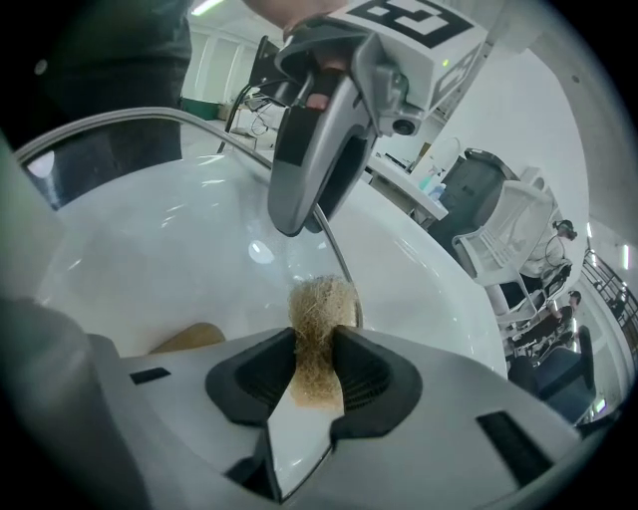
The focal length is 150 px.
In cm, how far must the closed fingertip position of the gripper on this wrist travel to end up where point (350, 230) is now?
11.2

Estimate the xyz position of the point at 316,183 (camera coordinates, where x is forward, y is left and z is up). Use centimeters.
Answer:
(8.2, 0.0, 3.9)

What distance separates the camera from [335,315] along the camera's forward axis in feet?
0.32

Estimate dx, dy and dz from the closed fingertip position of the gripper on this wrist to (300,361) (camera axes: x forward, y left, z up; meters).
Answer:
(-0.014, 0.005, -0.025)

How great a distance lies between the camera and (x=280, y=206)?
87mm

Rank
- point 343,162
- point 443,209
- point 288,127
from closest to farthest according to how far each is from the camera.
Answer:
point 288,127 < point 343,162 < point 443,209

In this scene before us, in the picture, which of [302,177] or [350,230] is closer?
[302,177]

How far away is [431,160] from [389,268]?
160.9 centimetres

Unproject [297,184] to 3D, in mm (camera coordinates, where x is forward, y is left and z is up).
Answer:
(78, 10, 37)

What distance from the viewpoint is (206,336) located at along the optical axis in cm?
8.9

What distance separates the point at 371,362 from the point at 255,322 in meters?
0.12

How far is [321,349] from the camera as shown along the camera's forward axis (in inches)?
3.58

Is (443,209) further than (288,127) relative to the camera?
Yes

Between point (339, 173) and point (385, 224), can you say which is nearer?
point (339, 173)

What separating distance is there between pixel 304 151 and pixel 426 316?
0.20 metres

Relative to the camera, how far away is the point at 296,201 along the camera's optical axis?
0.271 ft

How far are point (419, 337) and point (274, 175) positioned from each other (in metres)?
0.21

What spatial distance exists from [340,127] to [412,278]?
17.1 cm

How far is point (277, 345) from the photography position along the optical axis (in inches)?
3.13

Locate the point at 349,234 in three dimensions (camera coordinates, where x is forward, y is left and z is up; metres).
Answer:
(0.174, -0.038, 0.020)

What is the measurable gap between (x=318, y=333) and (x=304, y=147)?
0.364 feet

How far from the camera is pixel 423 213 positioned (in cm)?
61.9

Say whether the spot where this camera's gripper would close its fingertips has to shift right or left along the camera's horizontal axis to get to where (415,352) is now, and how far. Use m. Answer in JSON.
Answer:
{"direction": "right", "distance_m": 0.054}

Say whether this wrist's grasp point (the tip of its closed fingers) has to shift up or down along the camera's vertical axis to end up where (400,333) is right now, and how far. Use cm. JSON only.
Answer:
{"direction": "down", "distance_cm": 5.0}

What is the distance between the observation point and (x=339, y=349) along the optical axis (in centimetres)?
9.0

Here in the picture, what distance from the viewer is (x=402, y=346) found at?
64 millimetres

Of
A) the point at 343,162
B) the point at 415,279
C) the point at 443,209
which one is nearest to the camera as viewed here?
the point at 343,162
